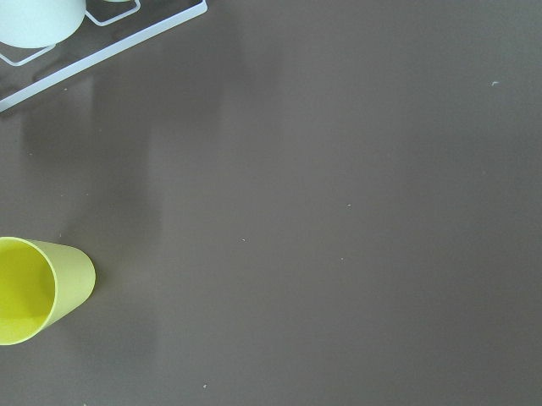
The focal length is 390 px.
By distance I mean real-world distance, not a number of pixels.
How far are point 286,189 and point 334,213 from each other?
48 millimetres

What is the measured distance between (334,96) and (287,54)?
2.36 inches

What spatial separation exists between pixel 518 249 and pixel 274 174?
0.23 m

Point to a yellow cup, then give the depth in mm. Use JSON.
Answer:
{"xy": [37, 287], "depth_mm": 345}

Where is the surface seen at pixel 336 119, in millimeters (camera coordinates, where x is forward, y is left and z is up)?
(364, -60, 79)

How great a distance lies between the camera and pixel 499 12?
36.9 centimetres

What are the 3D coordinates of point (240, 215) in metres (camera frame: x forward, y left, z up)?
(0.358, 0.028, -0.009)

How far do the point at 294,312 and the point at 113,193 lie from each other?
19.7 centimetres

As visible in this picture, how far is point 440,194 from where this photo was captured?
0.36 metres

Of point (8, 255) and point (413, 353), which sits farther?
point (413, 353)

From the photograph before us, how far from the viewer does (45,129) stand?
36.7cm

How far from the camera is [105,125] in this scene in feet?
1.20

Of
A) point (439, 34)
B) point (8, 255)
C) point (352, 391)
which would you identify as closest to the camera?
point (8, 255)

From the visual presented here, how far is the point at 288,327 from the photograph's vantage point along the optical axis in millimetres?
350

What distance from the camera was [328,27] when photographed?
371 millimetres

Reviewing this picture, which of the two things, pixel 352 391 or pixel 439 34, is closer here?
pixel 352 391

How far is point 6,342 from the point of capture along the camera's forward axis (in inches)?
10.80

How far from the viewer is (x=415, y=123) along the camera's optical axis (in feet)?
1.19
